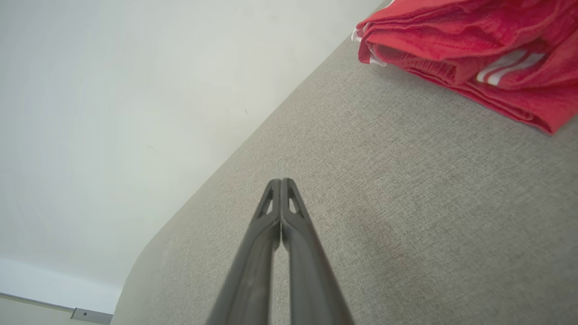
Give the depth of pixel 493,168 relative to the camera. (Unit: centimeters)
13.1
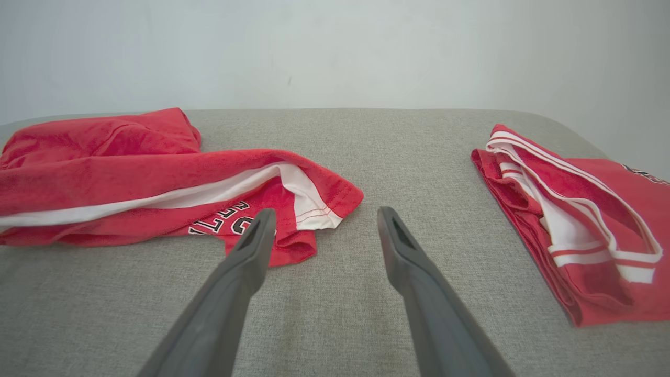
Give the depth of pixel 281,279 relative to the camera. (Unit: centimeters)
18.1
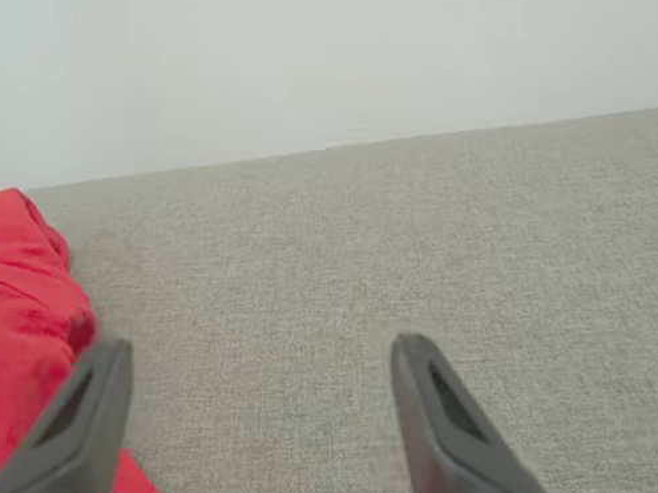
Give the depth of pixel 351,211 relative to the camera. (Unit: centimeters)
35.8
